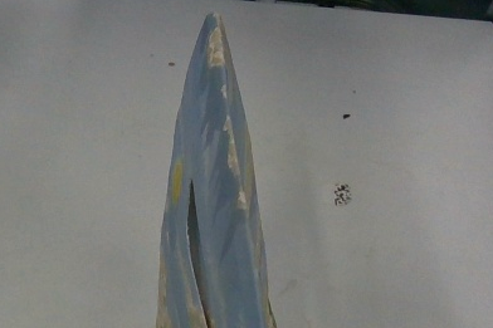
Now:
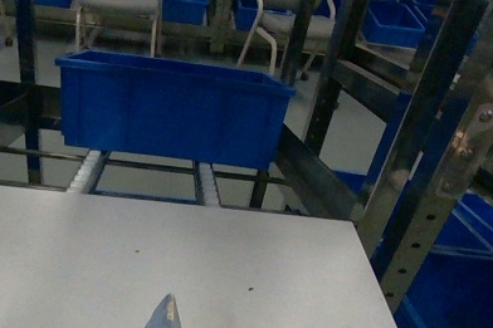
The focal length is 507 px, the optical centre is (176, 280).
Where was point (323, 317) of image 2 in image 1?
[461, 156]
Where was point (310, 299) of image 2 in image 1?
[437, 130]
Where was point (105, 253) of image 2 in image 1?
[123, 67]
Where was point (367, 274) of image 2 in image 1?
out of view
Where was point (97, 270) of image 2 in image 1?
[112, 91]
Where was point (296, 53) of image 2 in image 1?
out of view
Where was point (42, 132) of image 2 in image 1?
out of view
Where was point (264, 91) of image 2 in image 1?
out of view
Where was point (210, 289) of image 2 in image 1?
[284, 116]
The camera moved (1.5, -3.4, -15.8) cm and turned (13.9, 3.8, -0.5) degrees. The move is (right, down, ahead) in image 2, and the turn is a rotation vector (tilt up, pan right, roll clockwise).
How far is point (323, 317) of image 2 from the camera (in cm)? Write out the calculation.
In image 1: (461, 156)
Lens distortion: small
Corrected for the turn = (461, 156) rotated by (-13.9, -3.8, 0.5) degrees = (412, 286)
Shift in x = 412 − 323 = 89 px
Pixels from centre = 412 − 176 = 236 px
Depth = (focal length × move right − pixels from centre × move ahead) / shift = (507 × 1.5 − 236 × (-15.8)) / 89 = (760.5 − (-3728.8)) / 89 = 4489.3 / 89 = 50.4 cm
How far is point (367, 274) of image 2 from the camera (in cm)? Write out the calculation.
In image 1: out of view, so can't triangulate
Depth by eye ≈ 56.9 cm
